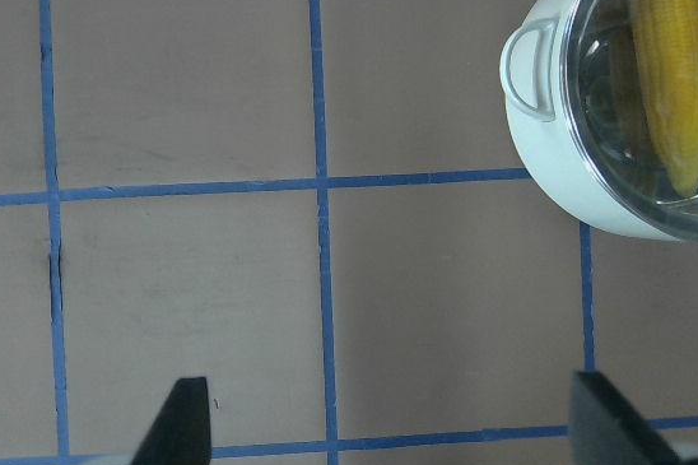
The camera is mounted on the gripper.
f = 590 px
Measured from the fingertips, the pot @ column 587, row 158 is 30.9 cm away.
Aligning the fingers with the lid @ column 654, row 37, as seen in the wrist camera, takes a vertical move of 13.4 cm up.
The lid @ column 654, row 37 lies to the gripper's right.
